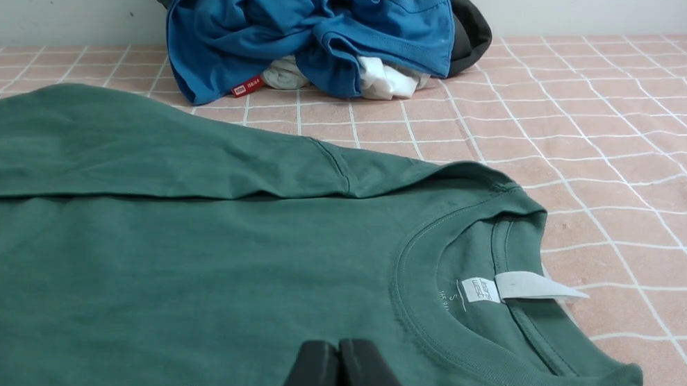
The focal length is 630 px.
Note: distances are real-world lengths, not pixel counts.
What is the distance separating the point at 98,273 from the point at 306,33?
1.006 feet

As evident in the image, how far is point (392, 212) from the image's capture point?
17.35 inches

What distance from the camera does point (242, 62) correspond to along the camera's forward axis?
1.973 feet

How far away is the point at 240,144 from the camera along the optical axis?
50.9 centimetres

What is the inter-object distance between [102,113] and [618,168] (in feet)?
1.378

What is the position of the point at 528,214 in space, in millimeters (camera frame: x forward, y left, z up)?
(437, -126, -15)

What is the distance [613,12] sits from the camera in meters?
0.773

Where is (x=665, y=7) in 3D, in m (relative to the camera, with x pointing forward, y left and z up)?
(0.774, -0.379, 0.218)

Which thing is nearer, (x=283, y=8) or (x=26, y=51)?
(x=283, y=8)

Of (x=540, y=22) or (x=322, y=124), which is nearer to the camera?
(x=322, y=124)

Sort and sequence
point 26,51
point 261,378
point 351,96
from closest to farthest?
point 261,378 < point 351,96 < point 26,51

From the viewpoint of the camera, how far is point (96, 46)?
743mm

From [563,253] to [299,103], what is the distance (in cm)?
29.3

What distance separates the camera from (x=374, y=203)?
0.449 m

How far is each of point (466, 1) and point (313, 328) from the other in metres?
0.431

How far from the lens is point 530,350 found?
330mm

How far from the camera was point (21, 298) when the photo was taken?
35.6 centimetres

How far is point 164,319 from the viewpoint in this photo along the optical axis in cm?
34.3

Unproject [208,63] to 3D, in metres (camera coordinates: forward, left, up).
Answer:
(0.600, 0.128, 0.123)

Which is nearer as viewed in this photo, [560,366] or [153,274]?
[560,366]

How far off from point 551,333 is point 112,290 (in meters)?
0.249

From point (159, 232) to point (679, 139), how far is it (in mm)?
426

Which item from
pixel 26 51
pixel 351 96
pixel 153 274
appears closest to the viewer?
pixel 153 274
